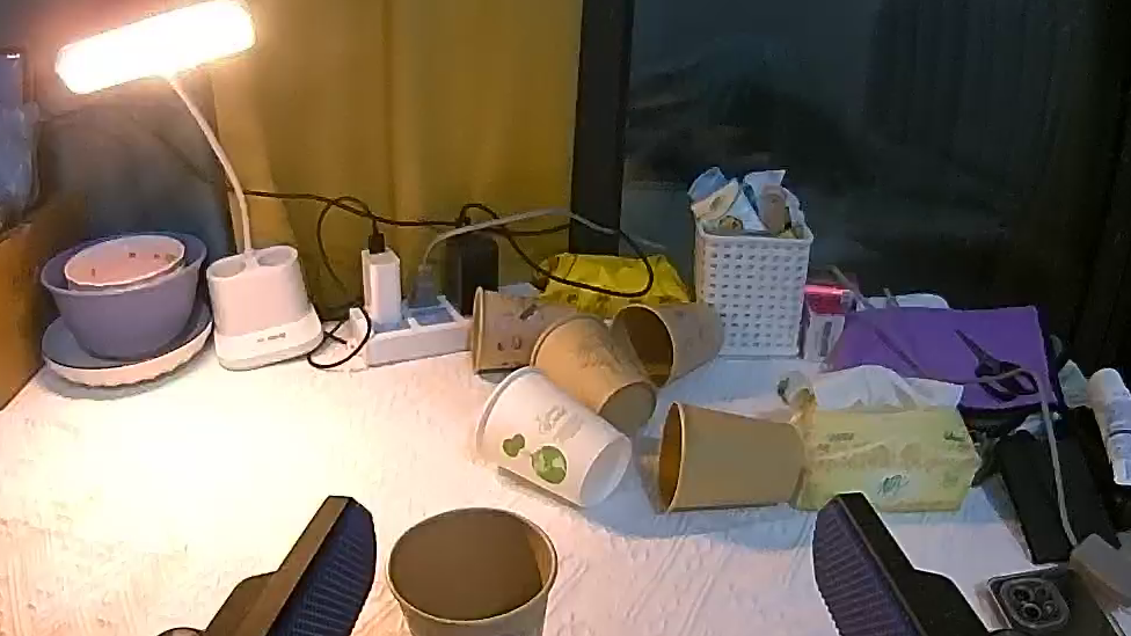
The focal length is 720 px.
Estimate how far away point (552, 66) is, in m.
0.63
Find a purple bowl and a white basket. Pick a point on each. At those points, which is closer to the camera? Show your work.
Purple bowl: pixel (130, 323), depth ≈ 51.7 cm
White basket: pixel (749, 277), depth ≈ 61.6 cm
Depths: 51.7 < 61.6
Answer: purple bowl
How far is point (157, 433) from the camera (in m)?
0.47
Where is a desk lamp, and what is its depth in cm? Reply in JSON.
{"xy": [265, 319], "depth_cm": 60.6}
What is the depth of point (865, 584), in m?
0.09
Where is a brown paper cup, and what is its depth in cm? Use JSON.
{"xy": [472, 575], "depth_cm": 31.5}
